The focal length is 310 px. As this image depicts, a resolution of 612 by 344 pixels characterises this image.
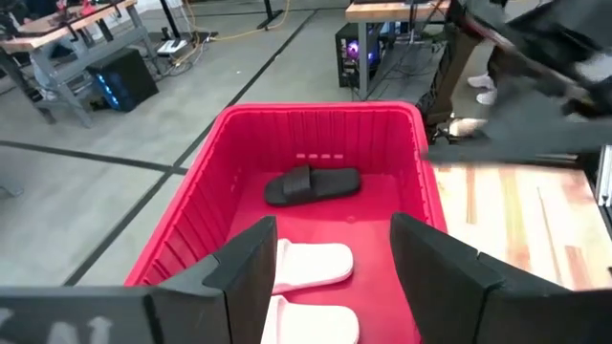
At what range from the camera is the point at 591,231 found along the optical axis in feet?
2.044

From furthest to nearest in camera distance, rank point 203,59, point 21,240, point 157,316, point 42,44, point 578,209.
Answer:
1. point 203,59
2. point 42,44
3. point 21,240
4. point 578,209
5. point 157,316

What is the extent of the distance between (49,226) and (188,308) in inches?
104.62

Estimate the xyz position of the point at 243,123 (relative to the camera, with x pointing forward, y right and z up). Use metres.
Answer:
(0.730, -0.152, 0.121)

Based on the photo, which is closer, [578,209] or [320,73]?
[578,209]

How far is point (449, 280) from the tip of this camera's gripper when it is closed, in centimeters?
4.6

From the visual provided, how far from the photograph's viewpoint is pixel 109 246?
1858mm

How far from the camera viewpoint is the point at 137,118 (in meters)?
2.969

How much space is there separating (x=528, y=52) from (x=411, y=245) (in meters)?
0.332

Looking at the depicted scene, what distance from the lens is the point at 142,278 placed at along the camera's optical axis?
42.9cm

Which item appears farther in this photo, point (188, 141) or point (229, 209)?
point (188, 141)

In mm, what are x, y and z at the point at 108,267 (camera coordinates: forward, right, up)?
(1747, -1136, -525)

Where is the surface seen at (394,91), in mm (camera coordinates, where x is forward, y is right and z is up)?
(2410, 674, 654)

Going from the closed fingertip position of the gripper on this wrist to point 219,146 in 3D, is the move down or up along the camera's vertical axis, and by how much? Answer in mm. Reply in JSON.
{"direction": "up", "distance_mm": 80}

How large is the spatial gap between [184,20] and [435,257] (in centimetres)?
542.6

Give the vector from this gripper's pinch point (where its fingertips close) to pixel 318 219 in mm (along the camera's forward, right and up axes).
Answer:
(612, 15, -84)

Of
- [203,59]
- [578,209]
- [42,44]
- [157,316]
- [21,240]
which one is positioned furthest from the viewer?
[203,59]

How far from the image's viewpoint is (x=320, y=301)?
58.0cm

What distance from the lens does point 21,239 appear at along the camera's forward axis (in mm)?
2001

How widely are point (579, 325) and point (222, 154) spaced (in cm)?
67.3

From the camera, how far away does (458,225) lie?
673mm

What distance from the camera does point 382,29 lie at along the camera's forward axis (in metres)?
2.632

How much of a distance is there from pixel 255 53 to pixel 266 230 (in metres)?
3.967

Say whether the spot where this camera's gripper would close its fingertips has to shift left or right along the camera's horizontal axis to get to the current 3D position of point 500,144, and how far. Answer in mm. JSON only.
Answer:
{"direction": "right", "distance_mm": 187}

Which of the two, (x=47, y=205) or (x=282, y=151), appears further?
(x=47, y=205)

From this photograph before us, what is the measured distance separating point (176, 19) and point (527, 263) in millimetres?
5264

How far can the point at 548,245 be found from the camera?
61.6cm
